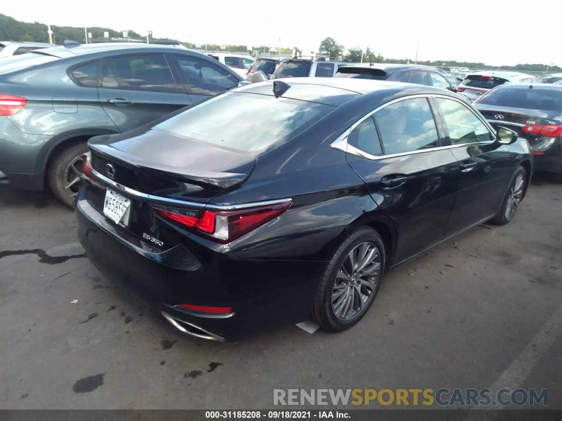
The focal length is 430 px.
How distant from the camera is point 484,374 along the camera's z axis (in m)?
2.66

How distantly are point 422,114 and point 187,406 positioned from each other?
8.82ft

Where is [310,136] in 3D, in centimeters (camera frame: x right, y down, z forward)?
(18, -45, 264)

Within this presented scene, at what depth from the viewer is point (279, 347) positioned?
9.09ft

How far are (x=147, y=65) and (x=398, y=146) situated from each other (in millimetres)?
3230

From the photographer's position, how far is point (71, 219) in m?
4.44

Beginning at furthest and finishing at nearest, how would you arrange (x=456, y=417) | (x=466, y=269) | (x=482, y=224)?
(x=482, y=224), (x=466, y=269), (x=456, y=417)

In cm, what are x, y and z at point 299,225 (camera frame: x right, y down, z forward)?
(10, 8, 240)

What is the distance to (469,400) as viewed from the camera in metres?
2.46

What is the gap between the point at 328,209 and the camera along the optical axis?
2547mm

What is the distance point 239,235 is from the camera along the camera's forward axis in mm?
2203

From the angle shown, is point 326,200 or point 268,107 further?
point 268,107

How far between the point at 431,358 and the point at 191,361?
150 centimetres

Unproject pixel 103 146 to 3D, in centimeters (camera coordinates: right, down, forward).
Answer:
(-114, -41, 278)

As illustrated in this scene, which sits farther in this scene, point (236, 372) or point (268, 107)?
point (268, 107)

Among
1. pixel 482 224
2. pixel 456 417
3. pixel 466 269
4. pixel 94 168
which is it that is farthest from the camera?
pixel 482 224

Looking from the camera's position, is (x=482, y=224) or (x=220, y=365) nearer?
(x=220, y=365)

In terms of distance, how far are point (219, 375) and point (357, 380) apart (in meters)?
0.80

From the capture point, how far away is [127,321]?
9.50 ft

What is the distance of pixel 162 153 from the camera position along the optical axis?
2.60 m

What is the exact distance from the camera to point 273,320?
251cm

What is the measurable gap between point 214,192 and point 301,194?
508 millimetres

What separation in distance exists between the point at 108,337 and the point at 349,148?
76.2 inches
